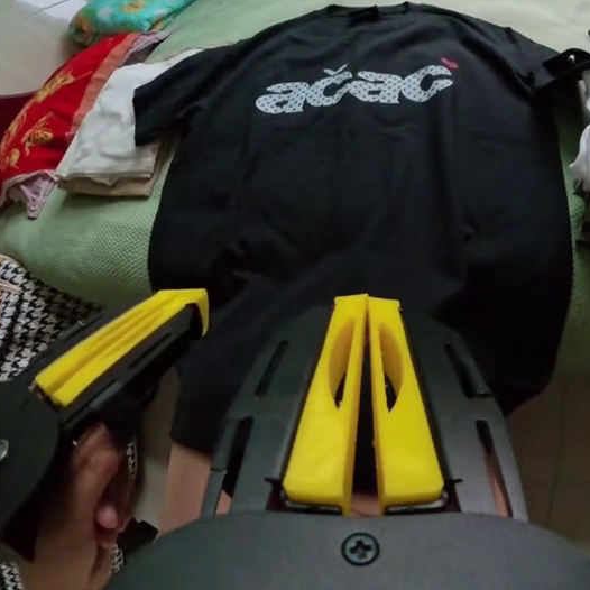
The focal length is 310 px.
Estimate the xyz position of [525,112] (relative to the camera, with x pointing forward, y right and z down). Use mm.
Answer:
(279, 268, -236)

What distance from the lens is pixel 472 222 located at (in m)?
0.268

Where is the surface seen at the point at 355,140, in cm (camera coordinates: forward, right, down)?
(35.4, 6.5, -18.9)

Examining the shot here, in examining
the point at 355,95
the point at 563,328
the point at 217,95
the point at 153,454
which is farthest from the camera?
the point at 153,454

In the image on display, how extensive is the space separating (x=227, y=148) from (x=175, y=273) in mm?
182

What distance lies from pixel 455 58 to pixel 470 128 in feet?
0.521

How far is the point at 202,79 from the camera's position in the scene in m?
0.468

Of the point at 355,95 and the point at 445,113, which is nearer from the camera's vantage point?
the point at 445,113

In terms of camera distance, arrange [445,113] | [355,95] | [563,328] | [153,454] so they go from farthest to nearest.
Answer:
[153,454], [355,95], [445,113], [563,328]

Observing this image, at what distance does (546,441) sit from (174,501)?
739mm

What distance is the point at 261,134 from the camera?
1.334 ft

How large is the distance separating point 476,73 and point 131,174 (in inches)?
21.08

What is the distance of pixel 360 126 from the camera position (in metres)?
0.358

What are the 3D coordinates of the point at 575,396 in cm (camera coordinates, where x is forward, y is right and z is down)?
(50.8, 64.5, 24.0)

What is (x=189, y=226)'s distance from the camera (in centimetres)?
40.8

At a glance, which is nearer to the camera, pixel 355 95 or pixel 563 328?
pixel 563 328

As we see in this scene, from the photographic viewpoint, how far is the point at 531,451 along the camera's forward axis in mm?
511

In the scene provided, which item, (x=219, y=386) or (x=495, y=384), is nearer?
(x=495, y=384)

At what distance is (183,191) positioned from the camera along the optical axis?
0.428 m

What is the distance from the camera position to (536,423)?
0.527 meters

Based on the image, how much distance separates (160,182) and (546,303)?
0.536 meters

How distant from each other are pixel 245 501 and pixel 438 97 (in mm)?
429

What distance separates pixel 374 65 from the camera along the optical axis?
1.281 feet
